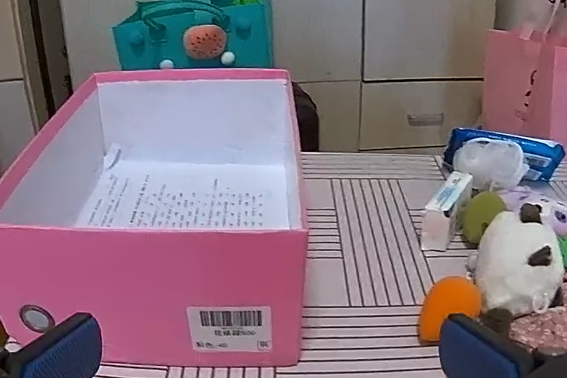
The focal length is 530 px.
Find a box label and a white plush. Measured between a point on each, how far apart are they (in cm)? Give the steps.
Box label: pixel (216, 327), depth ≈ 31.8 cm
White plush: pixel (516, 286), depth ≈ 34.1 cm
Offset across the image ≈ 20.8 cm
Depth offset = 34.1 − 31.8 = 2.3 cm
Total distance = √(offset across the image² + depth offset²) = √(20.8² + 2.3²) = 20.9 cm
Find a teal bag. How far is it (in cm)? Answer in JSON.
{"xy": [149, 41], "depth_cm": 99.3}
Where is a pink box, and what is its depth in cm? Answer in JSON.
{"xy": [152, 208], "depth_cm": 50.9}
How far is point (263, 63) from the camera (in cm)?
104.8
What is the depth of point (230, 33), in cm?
100.6
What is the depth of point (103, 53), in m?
1.196
